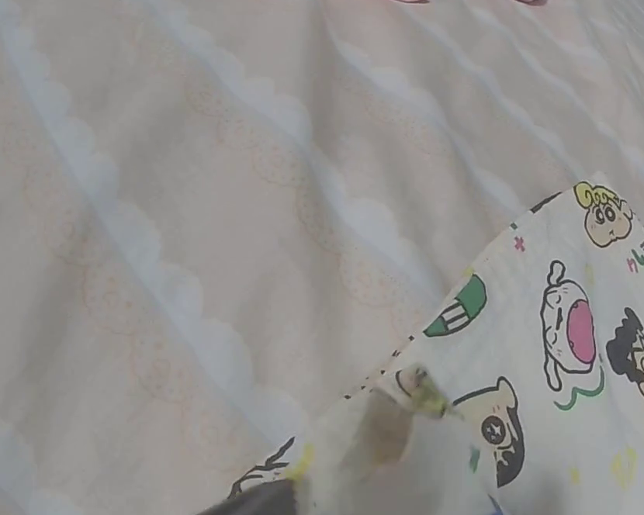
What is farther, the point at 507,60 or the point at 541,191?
the point at 507,60

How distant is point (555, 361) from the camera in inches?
5.81

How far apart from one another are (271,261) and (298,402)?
0.050m

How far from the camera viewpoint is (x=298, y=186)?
0.532 ft

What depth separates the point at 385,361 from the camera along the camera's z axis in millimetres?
137

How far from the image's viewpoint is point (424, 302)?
0.149 m

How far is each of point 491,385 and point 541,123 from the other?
0.612 feet

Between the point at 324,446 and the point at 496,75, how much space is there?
24.9 cm

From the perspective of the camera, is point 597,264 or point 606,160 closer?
point 597,264

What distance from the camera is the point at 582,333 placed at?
155 millimetres

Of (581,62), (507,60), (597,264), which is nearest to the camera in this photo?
(597,264)

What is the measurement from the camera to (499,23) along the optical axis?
0.285 m

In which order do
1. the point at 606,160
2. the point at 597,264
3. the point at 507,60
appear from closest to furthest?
the point at 597,264 → the point at 606,160 → the point at 507,60

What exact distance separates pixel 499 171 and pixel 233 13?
0.564 ft

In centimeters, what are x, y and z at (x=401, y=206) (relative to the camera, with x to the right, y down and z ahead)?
(3.2, -2.2, 16.7)

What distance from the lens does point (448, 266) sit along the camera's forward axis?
15.9 centimetres

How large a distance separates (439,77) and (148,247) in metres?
0.180

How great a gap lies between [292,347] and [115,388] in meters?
0.059

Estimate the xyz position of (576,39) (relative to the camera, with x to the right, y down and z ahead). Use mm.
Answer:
(225, -219, 307)

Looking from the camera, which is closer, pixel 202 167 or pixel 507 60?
pixel 202 167

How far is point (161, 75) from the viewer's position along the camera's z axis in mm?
186

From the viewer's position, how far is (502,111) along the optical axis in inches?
8.89

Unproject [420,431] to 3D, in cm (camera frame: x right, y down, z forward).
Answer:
(2.8, 5.5, 11.7)
